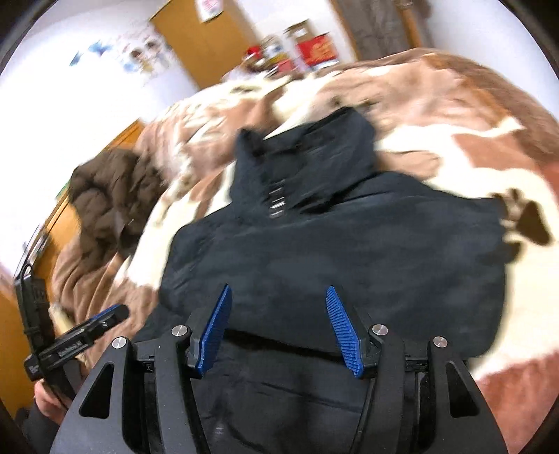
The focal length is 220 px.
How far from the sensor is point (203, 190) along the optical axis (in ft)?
1.91

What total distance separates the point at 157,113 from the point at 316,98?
1.79 metres

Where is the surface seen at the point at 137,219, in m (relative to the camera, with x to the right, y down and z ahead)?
(-0.459, -0.048, 0.594)

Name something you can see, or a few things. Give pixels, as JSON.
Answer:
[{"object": "black puffer jacket", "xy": [314, 251]}]

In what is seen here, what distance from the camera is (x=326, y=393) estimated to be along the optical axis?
154mm

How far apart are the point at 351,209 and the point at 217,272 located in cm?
20.2

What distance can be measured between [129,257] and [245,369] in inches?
23.45

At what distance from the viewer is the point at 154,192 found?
650mm

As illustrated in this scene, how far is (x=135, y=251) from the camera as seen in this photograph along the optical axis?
563 millimetres

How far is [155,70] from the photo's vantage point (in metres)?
1.42

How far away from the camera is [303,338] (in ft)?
0.61

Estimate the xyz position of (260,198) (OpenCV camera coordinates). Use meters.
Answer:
(-0.031, -0.063, 0.368)

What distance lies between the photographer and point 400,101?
0.37 metres

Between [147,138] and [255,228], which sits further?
[147,138]

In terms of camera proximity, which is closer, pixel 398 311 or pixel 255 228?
pixel 398 311

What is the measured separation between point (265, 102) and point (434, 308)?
0.64m

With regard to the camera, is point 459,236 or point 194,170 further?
point 194,170

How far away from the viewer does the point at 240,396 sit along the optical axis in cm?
18.3
